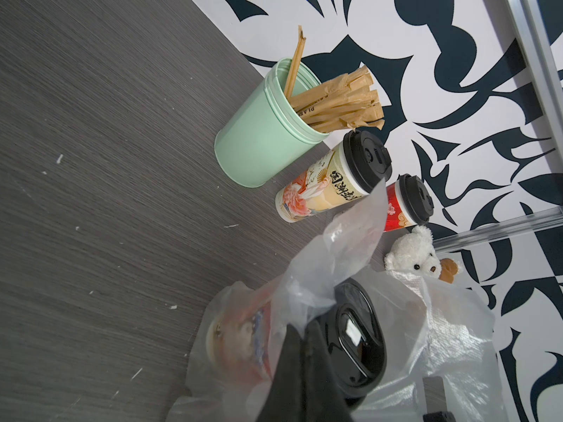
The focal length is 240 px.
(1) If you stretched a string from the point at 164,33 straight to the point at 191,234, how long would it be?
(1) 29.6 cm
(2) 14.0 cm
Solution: (1) 29.6 cm
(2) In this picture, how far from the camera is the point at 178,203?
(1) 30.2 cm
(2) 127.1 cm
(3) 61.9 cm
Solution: (1) 30.2 cm
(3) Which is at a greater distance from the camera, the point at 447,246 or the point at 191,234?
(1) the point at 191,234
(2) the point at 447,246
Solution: (2) the point at 447,246
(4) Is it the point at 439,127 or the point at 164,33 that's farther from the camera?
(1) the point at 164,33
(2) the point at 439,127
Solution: (2) the point at 439,127
